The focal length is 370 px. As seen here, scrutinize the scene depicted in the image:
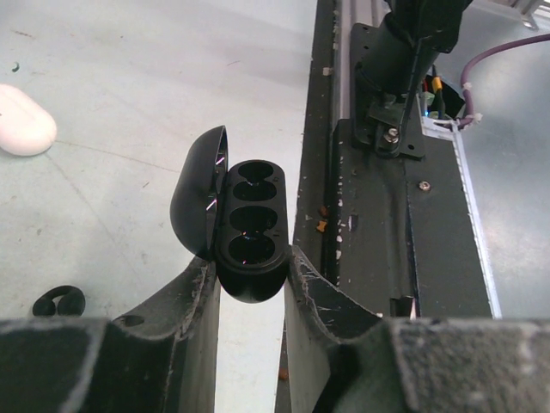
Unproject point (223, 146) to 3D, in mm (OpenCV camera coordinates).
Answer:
(-21, -24, 147)

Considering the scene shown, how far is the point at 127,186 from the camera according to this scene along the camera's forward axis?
0.869 feet

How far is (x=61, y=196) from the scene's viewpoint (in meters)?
0.249

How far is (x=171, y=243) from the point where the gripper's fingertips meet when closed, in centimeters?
11.9

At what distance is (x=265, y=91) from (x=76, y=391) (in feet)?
1.142

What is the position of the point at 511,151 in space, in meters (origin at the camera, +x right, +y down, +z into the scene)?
(0.246, -0.058, 0.391)

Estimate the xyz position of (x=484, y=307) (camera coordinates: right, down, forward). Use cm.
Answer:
(15.4, 7.4, 27.6)

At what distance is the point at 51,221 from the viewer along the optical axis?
238 millimetres

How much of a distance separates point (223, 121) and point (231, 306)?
0.164m

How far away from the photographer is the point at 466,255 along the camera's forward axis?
299mm

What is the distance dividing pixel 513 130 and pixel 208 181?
41.2 centimetres

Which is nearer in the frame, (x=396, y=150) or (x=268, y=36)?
(x=396, y=150)

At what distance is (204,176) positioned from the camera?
126 millimetres

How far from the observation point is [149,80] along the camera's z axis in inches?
12.95

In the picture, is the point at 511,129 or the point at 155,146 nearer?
the point at 155,146

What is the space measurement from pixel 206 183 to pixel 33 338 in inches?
3.65

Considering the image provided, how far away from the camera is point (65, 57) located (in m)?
0.320

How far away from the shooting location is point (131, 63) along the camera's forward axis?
0.335m

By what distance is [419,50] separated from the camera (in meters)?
0.318

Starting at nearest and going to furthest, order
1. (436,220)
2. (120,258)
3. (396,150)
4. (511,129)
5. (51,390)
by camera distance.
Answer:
(51,390) → (120,258) → (436,220) → (396,150) → (511,129)

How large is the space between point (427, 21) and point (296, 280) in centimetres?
27.6

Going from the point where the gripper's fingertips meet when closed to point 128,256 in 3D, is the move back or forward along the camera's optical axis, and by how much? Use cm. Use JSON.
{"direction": "forward", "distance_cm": 8.8}

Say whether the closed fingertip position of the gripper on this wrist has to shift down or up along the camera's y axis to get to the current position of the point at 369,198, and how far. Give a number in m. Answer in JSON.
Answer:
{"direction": "up", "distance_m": 0.025}

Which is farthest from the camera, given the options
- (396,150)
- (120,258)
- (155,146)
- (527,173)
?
(527,173)

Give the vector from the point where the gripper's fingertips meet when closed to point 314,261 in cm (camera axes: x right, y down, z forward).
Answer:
(3.8, 2.4, 13.7)

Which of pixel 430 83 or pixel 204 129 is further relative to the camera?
pixel 430 83

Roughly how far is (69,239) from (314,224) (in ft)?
0.591
